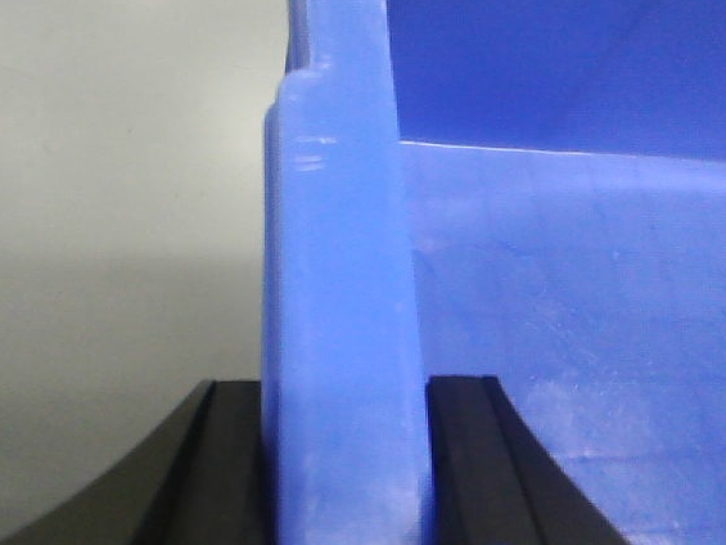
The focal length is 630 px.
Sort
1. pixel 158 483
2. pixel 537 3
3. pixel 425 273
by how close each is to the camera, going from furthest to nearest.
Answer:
pixel 425 273 > pixel 537 3 > pixel 158 483

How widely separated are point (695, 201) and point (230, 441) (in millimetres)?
336

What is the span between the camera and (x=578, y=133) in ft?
1.015

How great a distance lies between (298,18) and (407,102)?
0.663 ft

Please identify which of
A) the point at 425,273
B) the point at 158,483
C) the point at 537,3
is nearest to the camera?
the point at 158,483

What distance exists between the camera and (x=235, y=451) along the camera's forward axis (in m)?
0.090

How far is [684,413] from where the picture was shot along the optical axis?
0.985 feet

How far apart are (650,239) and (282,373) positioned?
29.4cm

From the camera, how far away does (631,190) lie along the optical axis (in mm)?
335

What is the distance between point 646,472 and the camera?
10.93 inches

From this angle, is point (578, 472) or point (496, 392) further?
point (578, 472)

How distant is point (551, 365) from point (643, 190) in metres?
0.116

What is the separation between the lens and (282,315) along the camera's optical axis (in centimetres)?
8.8

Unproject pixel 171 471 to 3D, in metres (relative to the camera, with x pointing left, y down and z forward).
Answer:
(0.024, 0.025, 0.082)

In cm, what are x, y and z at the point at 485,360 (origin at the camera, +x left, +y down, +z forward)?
(-5.4, 3.9, 28.9)

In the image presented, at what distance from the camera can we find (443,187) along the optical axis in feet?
1.048

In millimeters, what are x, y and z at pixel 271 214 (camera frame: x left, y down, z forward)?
(14, -9, 97)

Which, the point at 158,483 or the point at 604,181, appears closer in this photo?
the point at 158,483

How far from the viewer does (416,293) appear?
33.2 cm

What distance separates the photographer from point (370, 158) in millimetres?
96

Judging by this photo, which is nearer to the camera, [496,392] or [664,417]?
[496,392]

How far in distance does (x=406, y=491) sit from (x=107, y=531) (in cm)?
3.5

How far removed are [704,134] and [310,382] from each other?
32.0cm
